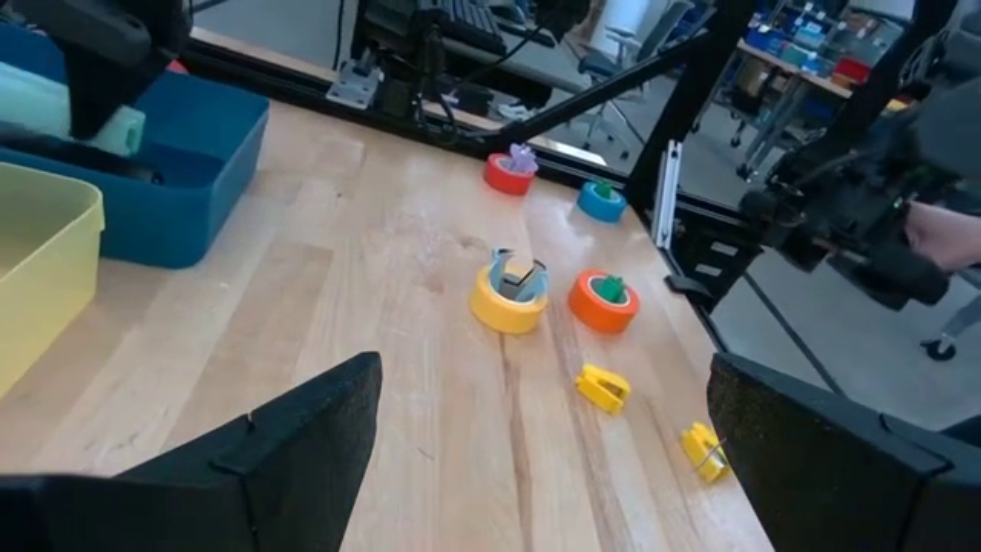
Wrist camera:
For the yellow bin near column 36, row 197 to get to the yellow tape roll, it must be dragged across the image to the right.
Sliding the yellow bin near column 36, row 197 over to the yellow tape roll would move it in the image in this vertical direction: down.
